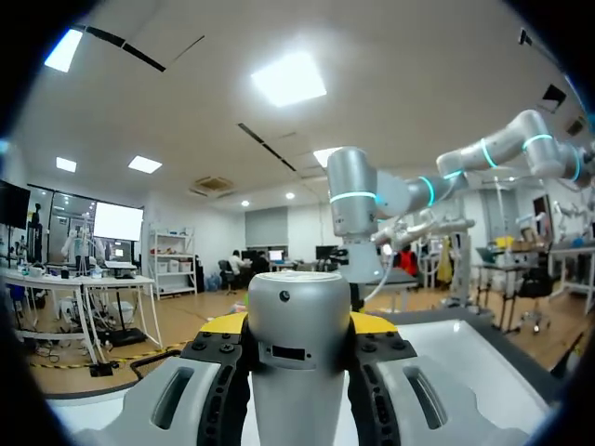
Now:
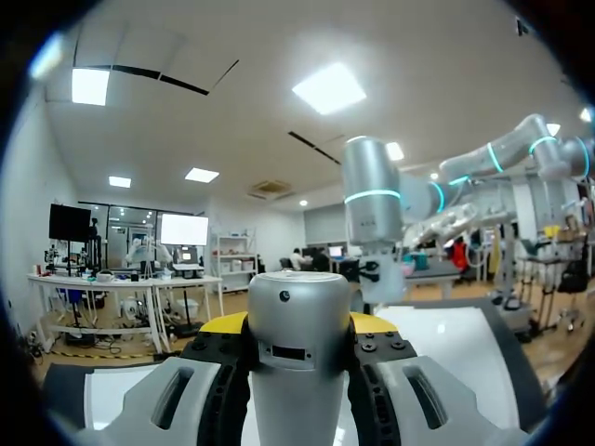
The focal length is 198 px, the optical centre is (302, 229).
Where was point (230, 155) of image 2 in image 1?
[175, 144]
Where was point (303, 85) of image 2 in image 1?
[263, 72]
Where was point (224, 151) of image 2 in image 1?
[169, 139]
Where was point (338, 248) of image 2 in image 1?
[279, 252]
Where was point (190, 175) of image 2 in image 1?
[133, 163]
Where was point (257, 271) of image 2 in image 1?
[196, 273]
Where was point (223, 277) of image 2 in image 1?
[159, 278]
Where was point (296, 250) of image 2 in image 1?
[235, 252]
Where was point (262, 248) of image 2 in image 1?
[200, 249]
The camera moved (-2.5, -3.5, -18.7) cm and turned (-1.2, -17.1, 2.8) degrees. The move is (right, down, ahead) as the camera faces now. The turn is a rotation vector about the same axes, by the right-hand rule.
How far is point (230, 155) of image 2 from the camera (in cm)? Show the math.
Same point in image 1: (175, 144)
Lens distortion: too large to triangulate
Depth ~ 297.7 cm
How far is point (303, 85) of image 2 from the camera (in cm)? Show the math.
Same point in image 1: (263, 72)
Lens distortion: too large to triangulate
Depth ~ 154.9 cm
